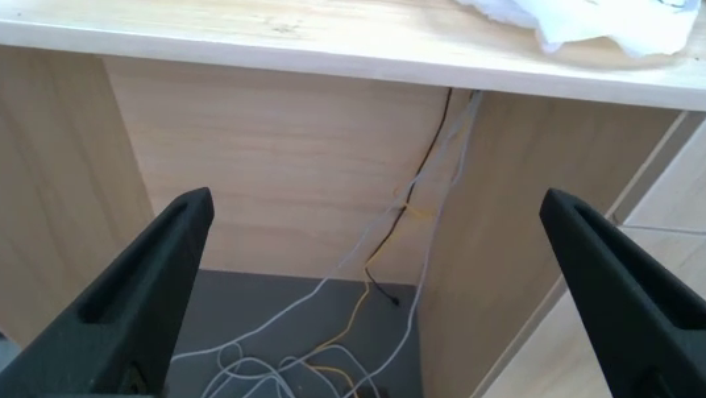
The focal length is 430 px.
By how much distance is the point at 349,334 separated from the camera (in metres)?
1.208

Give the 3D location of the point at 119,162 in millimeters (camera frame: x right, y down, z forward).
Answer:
(-510, -78, 961)

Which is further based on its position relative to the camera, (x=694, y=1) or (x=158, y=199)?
(x=158, y=199)

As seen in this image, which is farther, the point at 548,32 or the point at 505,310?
the point at 505,310

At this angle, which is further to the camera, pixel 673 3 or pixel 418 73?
pixel 673 3

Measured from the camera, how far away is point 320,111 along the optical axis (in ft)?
3.061

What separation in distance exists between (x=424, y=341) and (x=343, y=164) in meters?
0.513

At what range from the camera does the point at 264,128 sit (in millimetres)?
967

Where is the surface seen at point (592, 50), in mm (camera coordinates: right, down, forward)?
(190, -117, 358)

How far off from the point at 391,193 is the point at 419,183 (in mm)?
72

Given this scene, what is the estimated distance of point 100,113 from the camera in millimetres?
880

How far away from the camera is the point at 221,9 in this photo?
1.176 ft

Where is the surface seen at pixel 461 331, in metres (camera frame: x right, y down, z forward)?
(0.216, 0.265, 0.872)

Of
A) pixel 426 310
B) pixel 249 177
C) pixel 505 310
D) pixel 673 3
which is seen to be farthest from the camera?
pixel 426 310

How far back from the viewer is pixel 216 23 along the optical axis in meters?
0.339

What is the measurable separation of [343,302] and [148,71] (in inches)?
30.40

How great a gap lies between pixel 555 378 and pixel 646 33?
53.8 cm

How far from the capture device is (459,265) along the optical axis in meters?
0.930

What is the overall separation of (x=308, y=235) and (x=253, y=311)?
0.276m

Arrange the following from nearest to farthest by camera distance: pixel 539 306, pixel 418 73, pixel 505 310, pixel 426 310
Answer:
pixel 418 73, pixel 539 306, pixel 505 310, pixel 426 310

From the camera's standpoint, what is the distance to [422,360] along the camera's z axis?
1.157 meters

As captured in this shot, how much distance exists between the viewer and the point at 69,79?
0.774 meters

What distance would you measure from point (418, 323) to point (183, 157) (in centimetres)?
76.1
